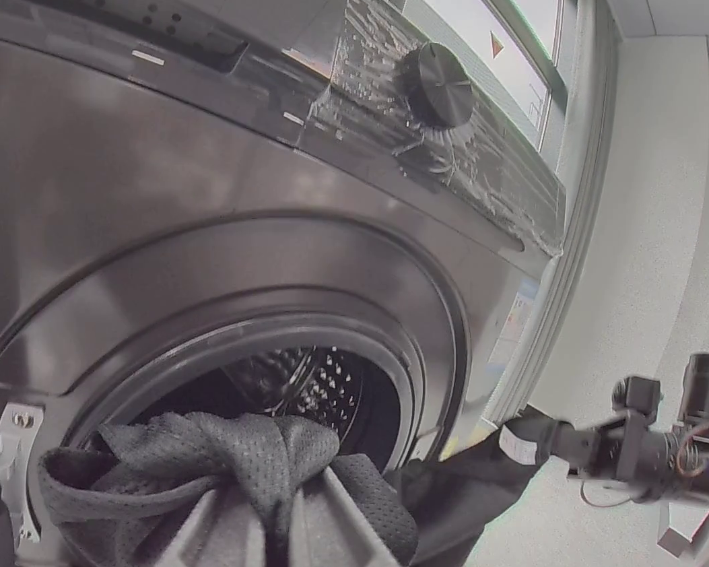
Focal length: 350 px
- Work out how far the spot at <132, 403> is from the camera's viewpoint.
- ~16.3 centimeters
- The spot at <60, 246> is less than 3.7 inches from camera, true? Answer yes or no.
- no
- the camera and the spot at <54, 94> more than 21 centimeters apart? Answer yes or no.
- no
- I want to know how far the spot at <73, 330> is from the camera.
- ~13.7 centimeters
